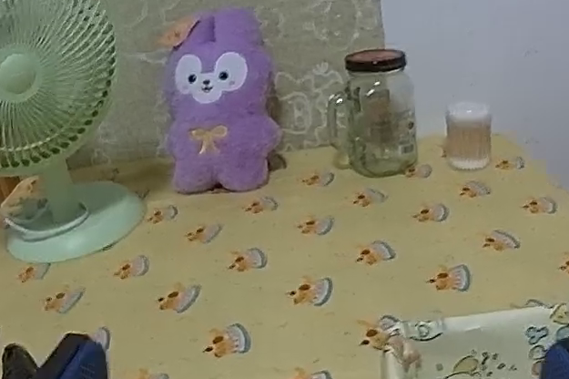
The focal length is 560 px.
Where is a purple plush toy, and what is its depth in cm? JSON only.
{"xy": [224, 135], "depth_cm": 64.4}
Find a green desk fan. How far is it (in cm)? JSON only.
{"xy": [11, 40], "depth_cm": 42.8}
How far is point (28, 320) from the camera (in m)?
0.453
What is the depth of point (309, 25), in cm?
70.9
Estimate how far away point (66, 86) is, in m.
0.478
